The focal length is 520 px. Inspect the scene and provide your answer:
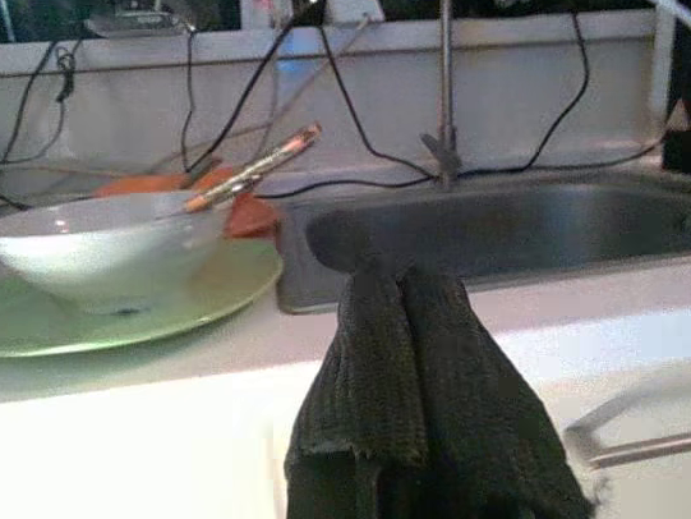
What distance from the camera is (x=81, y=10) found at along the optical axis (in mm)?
721

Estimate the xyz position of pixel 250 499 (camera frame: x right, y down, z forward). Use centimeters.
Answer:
(-5.7, 14.6, 31.7)

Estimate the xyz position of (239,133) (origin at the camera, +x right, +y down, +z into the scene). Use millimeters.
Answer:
(-150, -178, 736)

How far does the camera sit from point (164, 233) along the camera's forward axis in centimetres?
32.1

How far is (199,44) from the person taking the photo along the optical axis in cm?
69.5

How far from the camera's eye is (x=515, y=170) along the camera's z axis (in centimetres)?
82.2

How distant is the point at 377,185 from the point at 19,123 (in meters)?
0.504

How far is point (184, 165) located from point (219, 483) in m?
0.524

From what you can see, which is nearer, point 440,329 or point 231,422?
point 440,329

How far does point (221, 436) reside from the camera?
0.958ft

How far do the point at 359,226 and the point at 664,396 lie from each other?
431 millimetres

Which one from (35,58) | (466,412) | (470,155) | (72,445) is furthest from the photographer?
(470,155)

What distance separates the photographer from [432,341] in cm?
7.2

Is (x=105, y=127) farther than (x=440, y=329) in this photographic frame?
Yes

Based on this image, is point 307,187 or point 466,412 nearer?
point 466,412

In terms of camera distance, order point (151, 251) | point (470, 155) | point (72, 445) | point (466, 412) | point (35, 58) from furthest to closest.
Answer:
point (470, 155) > point (35, 58) > point (151, 251) > point (72, 445) > point (466, 412)

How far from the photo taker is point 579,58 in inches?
31.40

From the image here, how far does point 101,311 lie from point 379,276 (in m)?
0.303

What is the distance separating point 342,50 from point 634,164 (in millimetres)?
490

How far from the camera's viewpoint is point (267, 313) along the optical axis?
34.5cm

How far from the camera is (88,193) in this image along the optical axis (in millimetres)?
737

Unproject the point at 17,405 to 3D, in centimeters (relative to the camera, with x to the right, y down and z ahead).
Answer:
(-16.5, 7.4, 26.4)

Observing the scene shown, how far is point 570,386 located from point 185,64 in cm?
63.5
